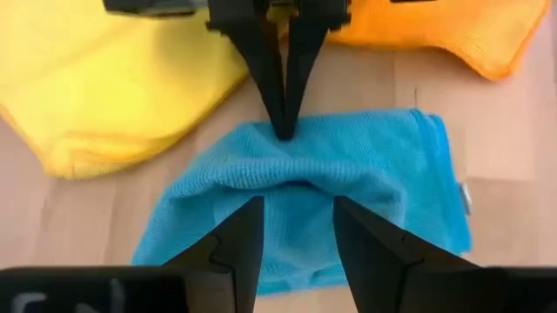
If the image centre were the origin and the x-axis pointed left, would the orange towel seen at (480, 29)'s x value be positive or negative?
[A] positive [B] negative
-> [B] negative
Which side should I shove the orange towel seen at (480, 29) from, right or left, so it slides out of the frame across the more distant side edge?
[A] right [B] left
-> [A] right
